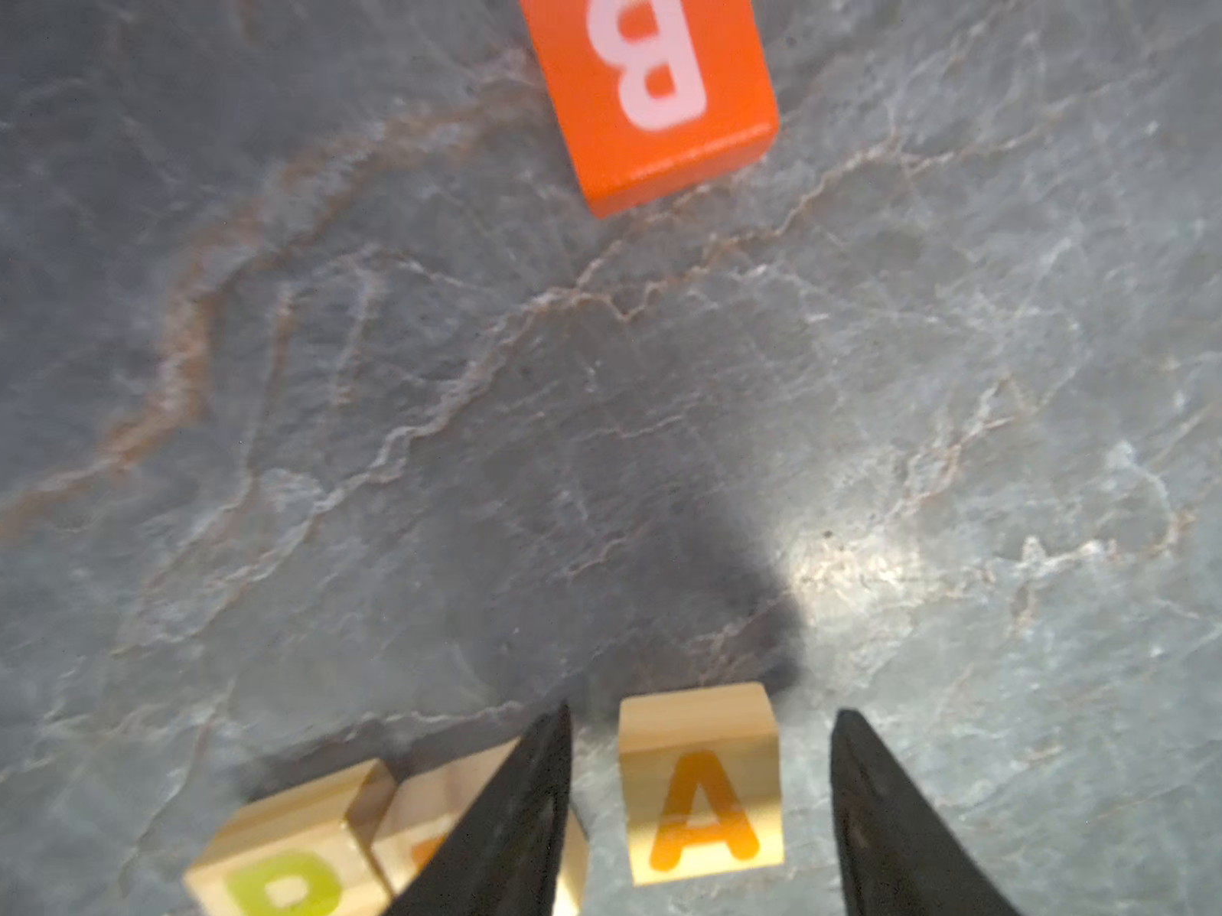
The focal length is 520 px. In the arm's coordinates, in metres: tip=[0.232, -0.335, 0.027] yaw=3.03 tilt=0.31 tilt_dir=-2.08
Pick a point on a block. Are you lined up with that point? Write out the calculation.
Block: pixel (698, 741)
Where the gripper would land: (682, 743)
Error right in the picture ~ 0.003 m
Error up in the picture ~ 0.001 m
Picture right, in the arm's axes = (cos(yaw), sin(yaw)) = (cos(3.03), sin(3.03)) = (-0.994, 0.111)
Picture up, in the arm's axes = (-sin(yaw), cos(yaw)) = (-0.111, -0.994)
Move = error right * picture right + error up * picture up = 0.003 * (-0.994, 0.111) + 0.001 * (-0.111, -0.994) = (-0.003, -0.001) m
New position = tip + move = (0.232, -0.335) + (-0.003, -0.001) = (0.229, -0.336) m
Distance to move = sqrt((-0.003)**2 + (-0.001)**2) = 0.003 m
Lined up (within 0.02 m)? 0.003 < 0.02, so yes
